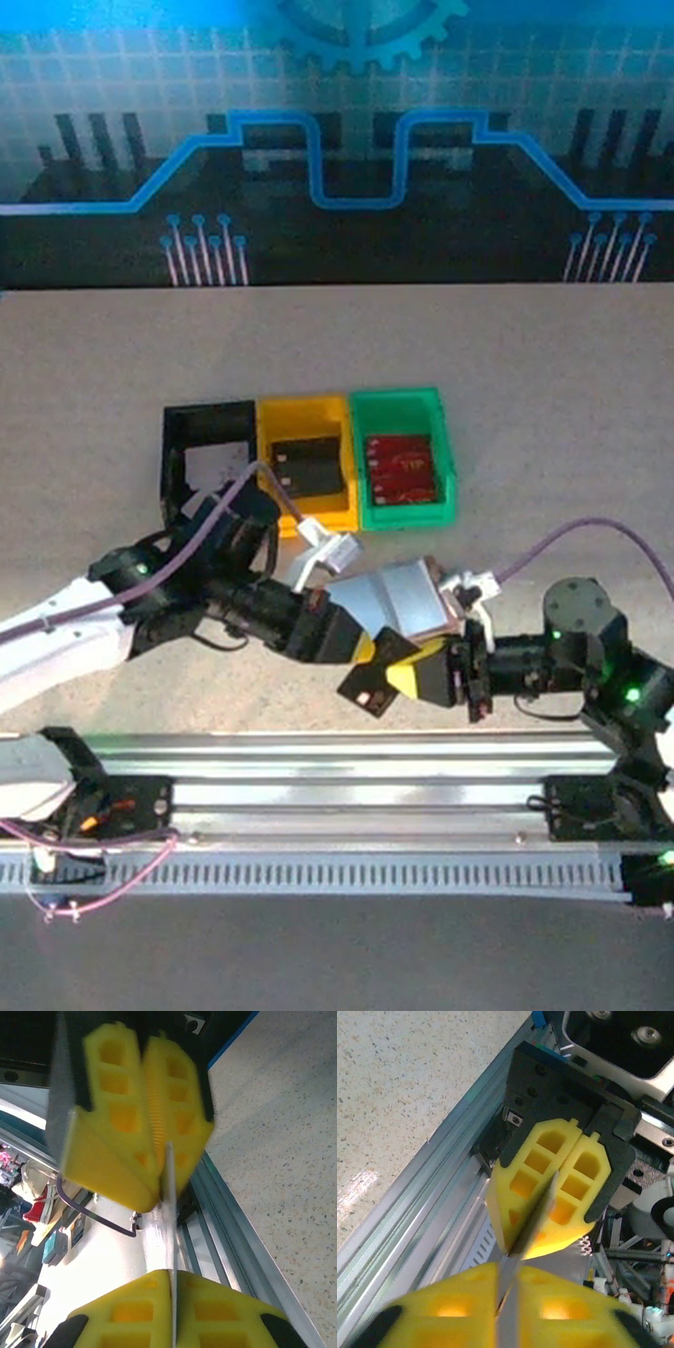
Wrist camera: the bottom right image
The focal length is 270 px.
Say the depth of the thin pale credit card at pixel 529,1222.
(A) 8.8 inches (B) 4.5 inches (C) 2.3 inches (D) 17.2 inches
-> B
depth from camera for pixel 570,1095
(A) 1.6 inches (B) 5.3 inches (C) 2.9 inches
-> B
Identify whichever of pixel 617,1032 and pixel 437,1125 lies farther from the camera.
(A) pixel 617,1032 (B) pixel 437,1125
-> B
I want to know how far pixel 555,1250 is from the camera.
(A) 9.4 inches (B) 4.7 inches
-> B
